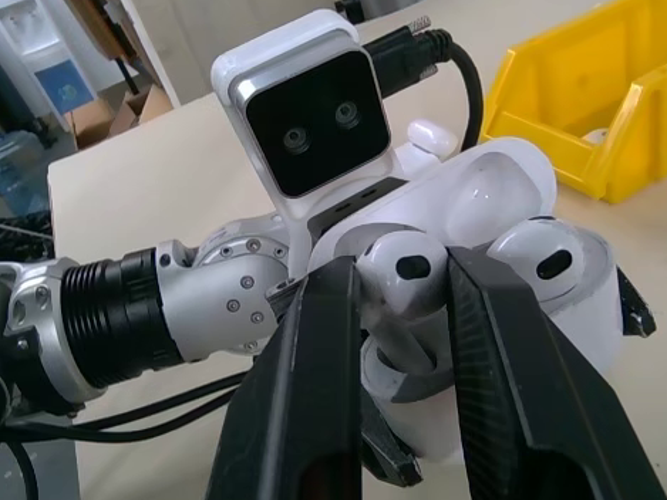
[INFO] pixel (30, 401) camera distance (mm): 240
[INFO] pixel (589, 280) range from camera (mm): 103
[INFO] foreground pick, pixel (326, 41) vs pixel (516, 323): pixel (516, 323)
[INFO] depth margin pixel (421, 232) over pixel (283, 347) (mm): 32
[INFO] pixel (10, 428) depth (mm): 255
